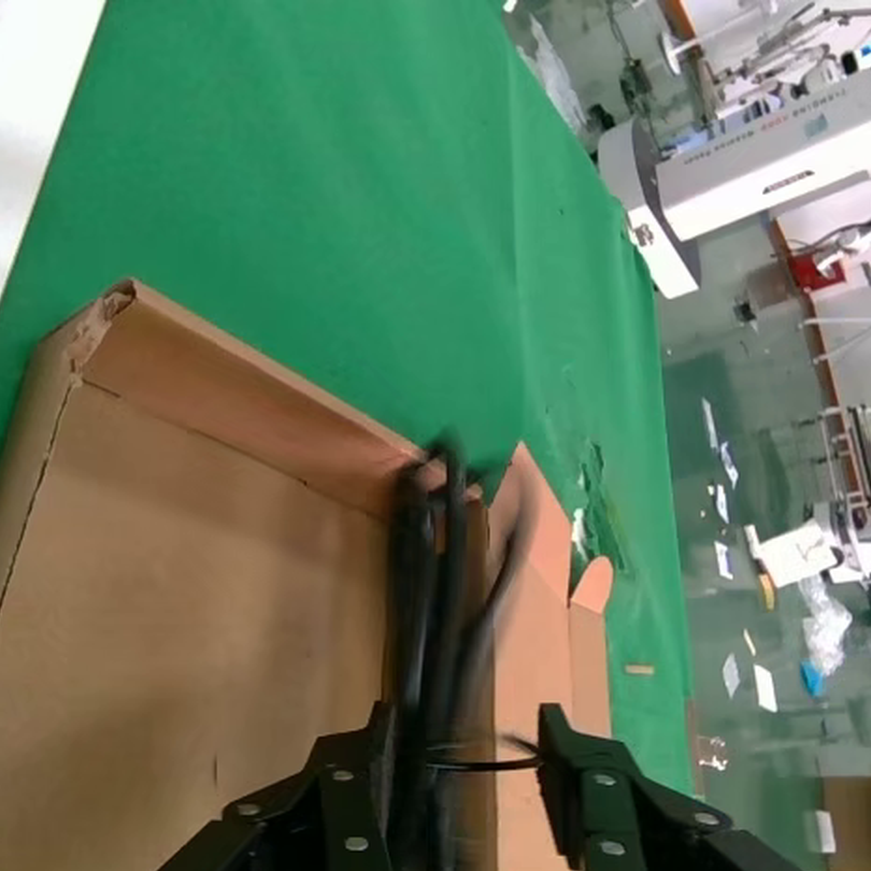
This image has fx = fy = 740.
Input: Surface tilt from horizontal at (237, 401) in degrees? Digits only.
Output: 85
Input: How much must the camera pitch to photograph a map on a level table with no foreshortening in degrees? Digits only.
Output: 58
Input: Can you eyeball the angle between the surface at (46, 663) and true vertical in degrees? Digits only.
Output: 89
